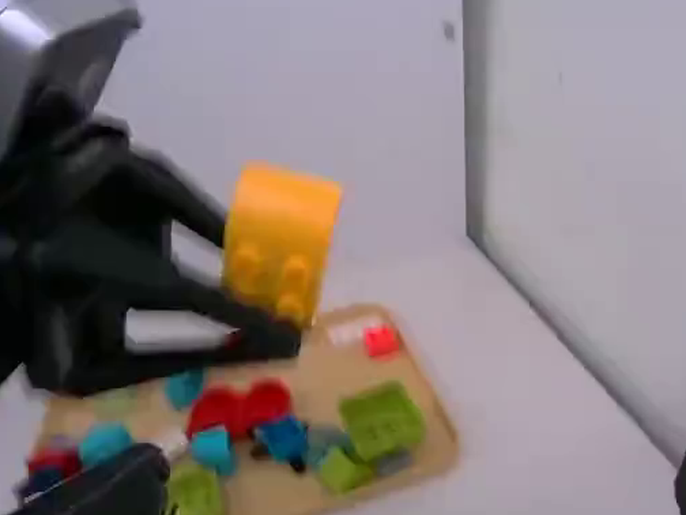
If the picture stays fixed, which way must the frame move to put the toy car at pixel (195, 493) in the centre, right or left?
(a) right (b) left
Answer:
b
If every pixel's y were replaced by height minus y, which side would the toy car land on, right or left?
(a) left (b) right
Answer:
a
